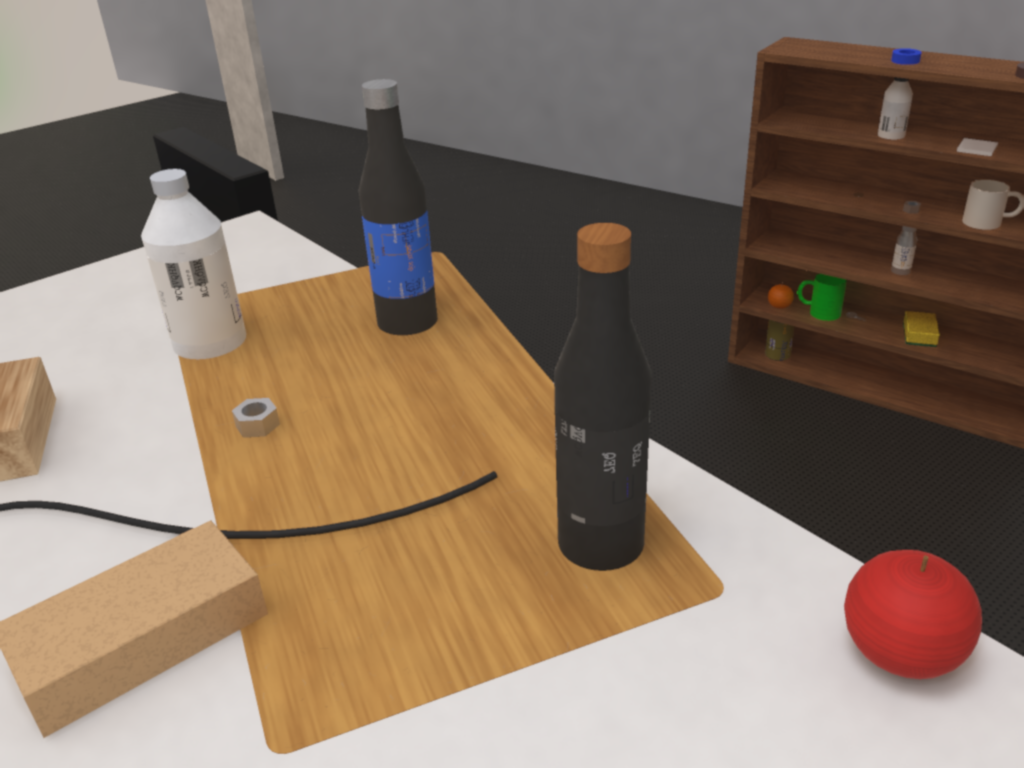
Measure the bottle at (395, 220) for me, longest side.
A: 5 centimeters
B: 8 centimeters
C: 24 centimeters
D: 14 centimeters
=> C
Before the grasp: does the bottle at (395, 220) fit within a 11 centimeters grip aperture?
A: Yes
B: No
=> A
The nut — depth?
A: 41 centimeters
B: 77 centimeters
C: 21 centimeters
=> B
